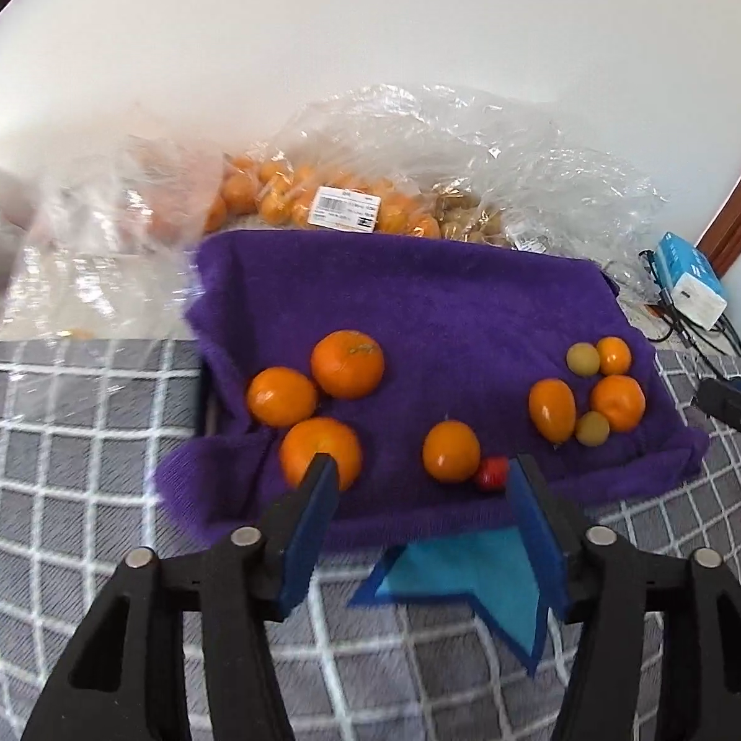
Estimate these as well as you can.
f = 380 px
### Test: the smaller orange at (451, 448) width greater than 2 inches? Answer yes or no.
No.

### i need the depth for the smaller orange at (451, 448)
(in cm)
Close to 19.5 centimeters.

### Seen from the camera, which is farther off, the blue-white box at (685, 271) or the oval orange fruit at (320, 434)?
The blue-white box, I'd say.

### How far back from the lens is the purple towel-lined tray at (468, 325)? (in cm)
28.8 centimeters, roughly.

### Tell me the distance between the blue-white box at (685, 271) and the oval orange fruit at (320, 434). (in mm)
Straight line: 482 millimeters.

